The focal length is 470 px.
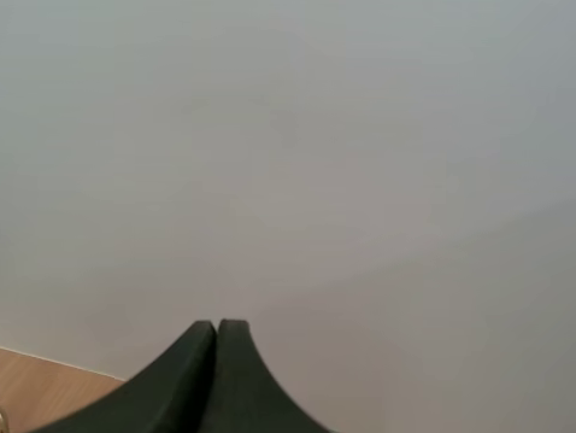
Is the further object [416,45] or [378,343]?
[378,343]

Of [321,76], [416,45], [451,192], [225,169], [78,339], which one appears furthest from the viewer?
[78,339]

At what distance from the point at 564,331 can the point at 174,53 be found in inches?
15.95

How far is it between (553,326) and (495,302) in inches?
2.19

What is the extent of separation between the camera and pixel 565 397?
468mm

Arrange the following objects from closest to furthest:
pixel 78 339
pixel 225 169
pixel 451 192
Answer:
pixel 451 192, pixel 225 169, pixel 78 339

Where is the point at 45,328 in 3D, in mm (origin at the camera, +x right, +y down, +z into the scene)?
(-334, 154, 628)

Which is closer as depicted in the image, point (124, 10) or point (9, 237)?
point (124, 10)

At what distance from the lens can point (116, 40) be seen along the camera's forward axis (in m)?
0.350

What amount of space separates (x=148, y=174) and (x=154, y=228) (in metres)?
0.063

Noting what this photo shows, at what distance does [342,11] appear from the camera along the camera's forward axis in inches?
11.97

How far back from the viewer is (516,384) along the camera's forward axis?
47.3 centimetres

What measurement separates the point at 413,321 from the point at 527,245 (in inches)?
5.13

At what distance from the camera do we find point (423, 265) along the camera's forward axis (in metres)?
0.412

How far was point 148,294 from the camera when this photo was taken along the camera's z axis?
1.709 ft

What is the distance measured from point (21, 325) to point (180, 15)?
0.525m

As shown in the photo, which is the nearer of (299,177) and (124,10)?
(124,10)

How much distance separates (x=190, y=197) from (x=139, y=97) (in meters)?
0.100

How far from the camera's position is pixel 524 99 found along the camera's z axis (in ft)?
1.026

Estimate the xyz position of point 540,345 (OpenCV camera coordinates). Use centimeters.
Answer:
(23.2, 11.9, 43.6)

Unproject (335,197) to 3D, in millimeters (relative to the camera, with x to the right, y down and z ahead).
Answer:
(39, -16, 391)

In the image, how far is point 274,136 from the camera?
0.370 m

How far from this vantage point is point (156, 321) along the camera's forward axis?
21.66 inches
